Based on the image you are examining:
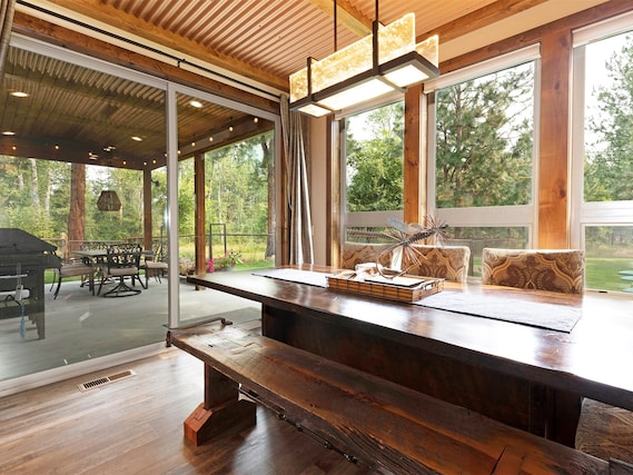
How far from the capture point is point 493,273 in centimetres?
209

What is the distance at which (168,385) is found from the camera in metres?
2.38

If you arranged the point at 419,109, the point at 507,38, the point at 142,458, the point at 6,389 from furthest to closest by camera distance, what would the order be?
the point at 419,109, the point at 507,38, the point at 6,389, the point at 142,458

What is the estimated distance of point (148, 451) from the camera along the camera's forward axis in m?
1.69

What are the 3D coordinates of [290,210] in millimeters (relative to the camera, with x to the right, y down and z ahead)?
(-309, -324, 3990)

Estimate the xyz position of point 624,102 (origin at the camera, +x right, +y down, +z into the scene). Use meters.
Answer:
(2.12, -0.93, 2.25)

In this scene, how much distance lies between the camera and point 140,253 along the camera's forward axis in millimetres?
3070

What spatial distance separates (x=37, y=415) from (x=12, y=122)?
76.6 inches

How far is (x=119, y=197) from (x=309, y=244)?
2027 millimetres

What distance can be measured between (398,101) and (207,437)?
11.0ft

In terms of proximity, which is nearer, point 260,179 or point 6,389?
point 6,389

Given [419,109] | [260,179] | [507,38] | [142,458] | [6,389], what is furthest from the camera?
[260,179]

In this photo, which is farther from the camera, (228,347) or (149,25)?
(149,25)

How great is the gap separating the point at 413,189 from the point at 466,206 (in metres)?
0.52

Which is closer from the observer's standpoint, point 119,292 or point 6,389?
point 6,389

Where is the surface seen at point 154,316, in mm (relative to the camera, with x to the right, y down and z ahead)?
(-1541, 749, 3150)

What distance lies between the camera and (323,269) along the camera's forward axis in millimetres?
2588

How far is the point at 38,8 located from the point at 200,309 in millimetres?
2821

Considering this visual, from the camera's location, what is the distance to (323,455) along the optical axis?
5.47 feet

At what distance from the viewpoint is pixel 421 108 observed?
3.22 metres

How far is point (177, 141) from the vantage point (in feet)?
10.3

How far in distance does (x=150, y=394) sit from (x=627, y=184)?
11.7 ft

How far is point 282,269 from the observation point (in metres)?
2.60
